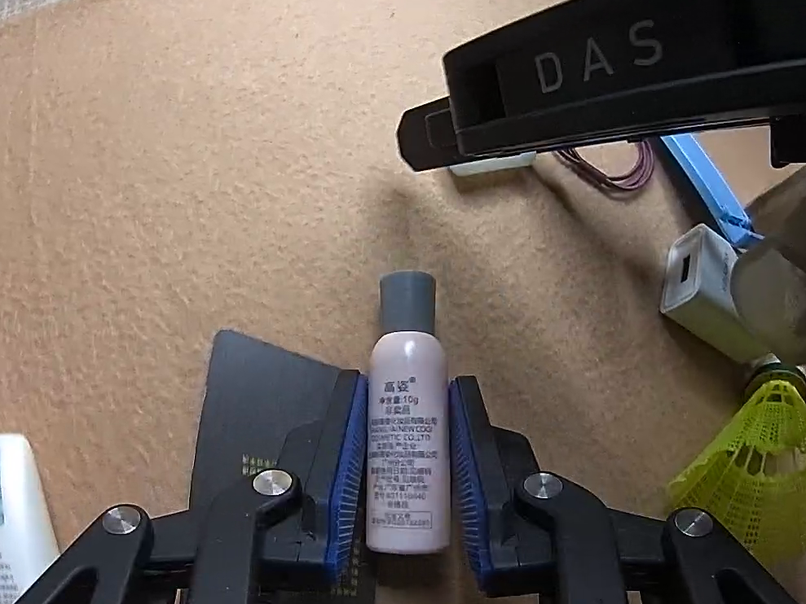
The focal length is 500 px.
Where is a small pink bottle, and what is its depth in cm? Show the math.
Location: (408, 453)
Opposite edges: (368, 412), (448, 413)
Size in pixels = sqrt((448 - 368)^2 + (413 - 412)^2) = 80 px
Physical size ≈ 1.9 cm
Distance = focal length * physical size / size in pixels = 500 * 1.9 / 80 = 11.9 cm
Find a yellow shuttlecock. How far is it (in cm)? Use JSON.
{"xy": [763, 474], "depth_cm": 13.6}
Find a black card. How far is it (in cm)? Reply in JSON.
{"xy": [257, 417], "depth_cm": 12.1}
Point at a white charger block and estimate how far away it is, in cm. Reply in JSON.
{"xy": [702, 291], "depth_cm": 15.0}
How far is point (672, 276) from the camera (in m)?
0.170
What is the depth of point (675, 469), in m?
0.144
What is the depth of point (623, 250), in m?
0.174
